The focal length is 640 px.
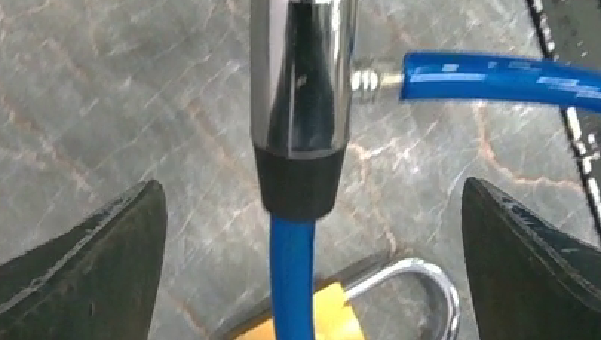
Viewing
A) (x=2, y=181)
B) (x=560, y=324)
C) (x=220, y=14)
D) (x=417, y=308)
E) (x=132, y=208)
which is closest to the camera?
(x=560, y=324)

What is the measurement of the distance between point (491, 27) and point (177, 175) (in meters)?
0.163

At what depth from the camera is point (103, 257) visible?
0.108 metres

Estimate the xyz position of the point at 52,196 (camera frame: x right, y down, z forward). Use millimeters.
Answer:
(-90, 9, 237)

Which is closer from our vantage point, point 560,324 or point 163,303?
point 560,324

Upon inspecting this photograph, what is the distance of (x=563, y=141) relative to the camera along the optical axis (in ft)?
1.046

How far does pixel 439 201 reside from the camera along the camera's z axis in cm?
29.5

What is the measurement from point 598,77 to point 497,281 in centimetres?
8.4

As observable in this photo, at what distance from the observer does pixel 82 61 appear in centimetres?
23.7

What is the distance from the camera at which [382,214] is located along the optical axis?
0.285 metres

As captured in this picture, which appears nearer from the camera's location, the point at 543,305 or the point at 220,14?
the point at 543,305

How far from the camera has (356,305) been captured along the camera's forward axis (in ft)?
0.931

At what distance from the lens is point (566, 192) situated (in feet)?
1.054

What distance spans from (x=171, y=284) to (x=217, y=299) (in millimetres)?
20

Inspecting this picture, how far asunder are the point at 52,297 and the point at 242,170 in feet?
0.571

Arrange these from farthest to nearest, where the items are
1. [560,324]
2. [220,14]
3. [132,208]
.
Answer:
[220,14] > [132,208] > [560,324]

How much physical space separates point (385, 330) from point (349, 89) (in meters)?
0.172

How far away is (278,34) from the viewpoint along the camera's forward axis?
136mm

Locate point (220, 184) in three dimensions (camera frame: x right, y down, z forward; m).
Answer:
(-0.032, 0.005, 0.259)

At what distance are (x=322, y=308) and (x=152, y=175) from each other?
85 millimetres

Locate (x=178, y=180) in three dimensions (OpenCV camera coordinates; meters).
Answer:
(-0.047, 0.004, 0.253)

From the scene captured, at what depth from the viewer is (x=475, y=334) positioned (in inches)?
12.10

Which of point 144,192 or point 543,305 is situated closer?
point 543,305
